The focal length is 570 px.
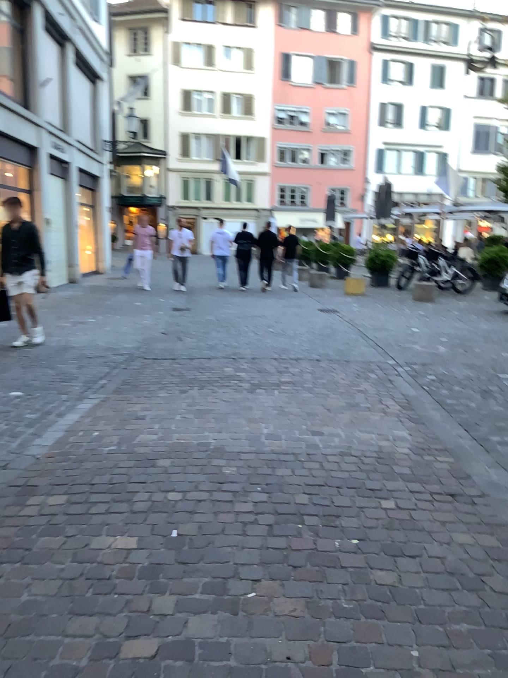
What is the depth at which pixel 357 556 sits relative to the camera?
2326mm

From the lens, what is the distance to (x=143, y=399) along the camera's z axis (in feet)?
15.1

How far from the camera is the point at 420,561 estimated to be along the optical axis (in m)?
2.31

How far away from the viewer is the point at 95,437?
12.4ft

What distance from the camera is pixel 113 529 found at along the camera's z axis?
99.8 inches

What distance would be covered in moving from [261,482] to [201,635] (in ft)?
4.00

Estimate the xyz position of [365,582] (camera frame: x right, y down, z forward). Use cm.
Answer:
(43, 95, 215)

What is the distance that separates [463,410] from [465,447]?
90cm

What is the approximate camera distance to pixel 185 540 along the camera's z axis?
7.98ft

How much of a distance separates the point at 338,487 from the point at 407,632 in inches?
43.9

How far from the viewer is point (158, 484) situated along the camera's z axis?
3008 millimetres

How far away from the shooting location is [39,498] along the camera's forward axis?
2.90 metres

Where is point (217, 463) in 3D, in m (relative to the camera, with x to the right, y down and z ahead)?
(-0.21, 0.77, 3.29)

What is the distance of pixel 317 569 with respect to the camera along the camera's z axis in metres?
2.23

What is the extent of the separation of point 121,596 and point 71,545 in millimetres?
469

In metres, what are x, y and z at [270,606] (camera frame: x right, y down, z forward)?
(0.06, 0.97, 2.00)
